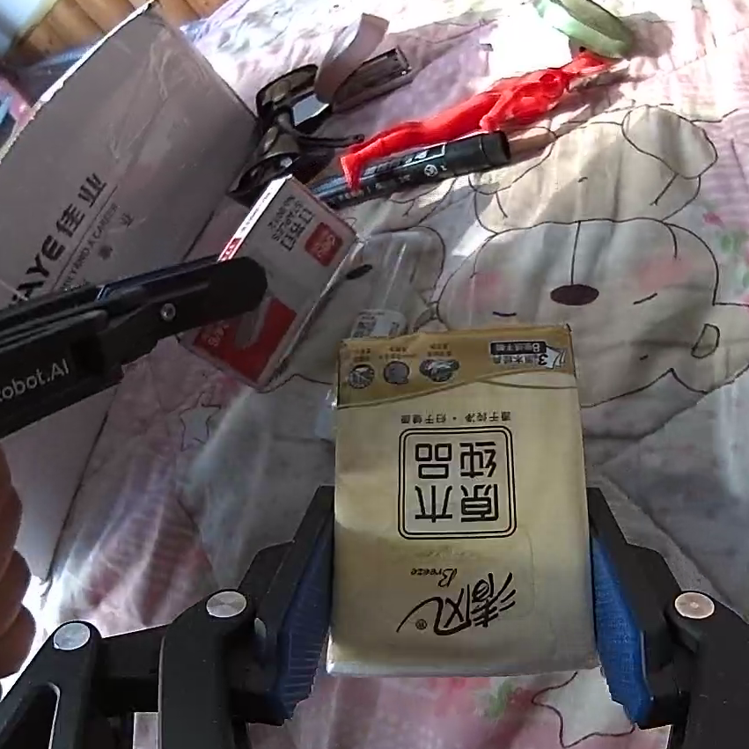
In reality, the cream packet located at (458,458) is 5.0cm wide.
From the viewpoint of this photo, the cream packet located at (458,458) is 10.7cm away.
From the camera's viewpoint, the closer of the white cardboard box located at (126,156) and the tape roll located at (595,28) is the tape roll.
